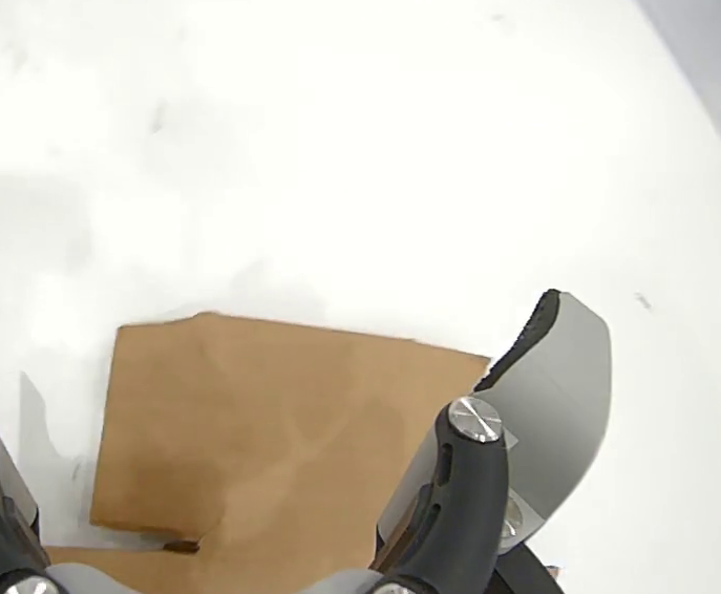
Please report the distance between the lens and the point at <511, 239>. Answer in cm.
26.3 cm

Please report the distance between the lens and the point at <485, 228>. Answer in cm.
25.6 cm

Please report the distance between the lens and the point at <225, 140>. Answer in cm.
20.1 cm

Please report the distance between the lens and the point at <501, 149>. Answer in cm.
27.4 cm

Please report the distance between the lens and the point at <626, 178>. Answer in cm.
31.6 cm

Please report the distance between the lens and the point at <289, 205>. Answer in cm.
20.9 cm

